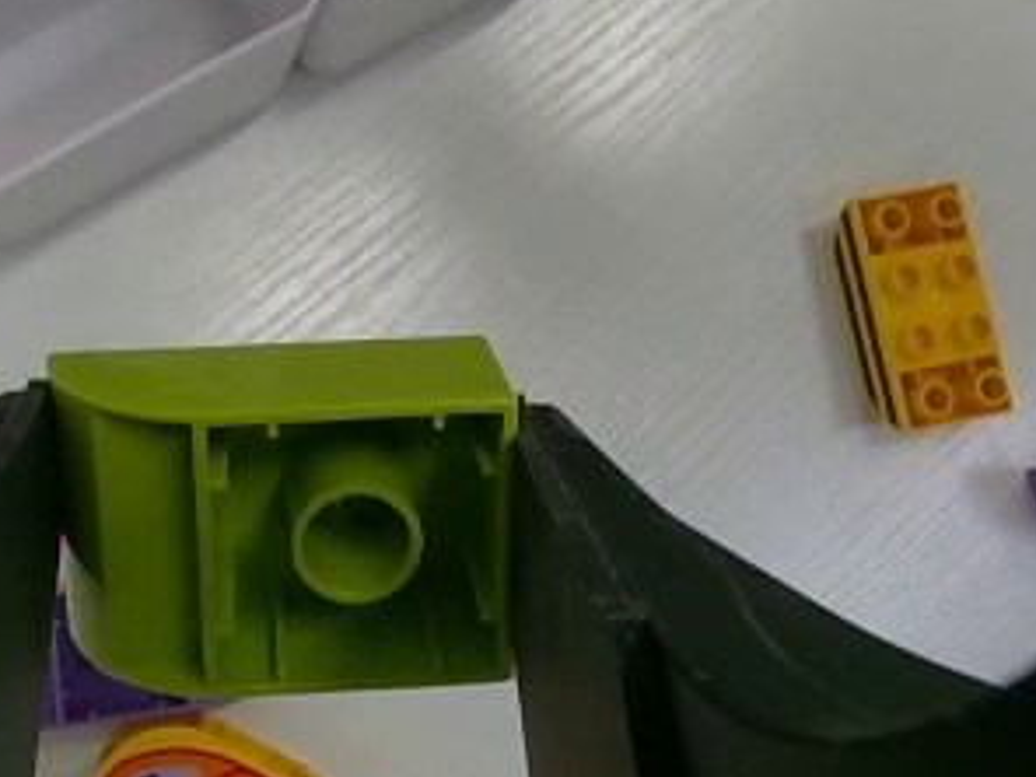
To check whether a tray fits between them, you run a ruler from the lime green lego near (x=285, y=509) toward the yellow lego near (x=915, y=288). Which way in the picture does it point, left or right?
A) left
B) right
B) right
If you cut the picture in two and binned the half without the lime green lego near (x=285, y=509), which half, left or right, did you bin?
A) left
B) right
B) right
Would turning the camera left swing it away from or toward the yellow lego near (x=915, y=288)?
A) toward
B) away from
B) away from
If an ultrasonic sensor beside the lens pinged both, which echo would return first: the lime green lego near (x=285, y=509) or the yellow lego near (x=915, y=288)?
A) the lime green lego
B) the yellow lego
A) the lime green lego
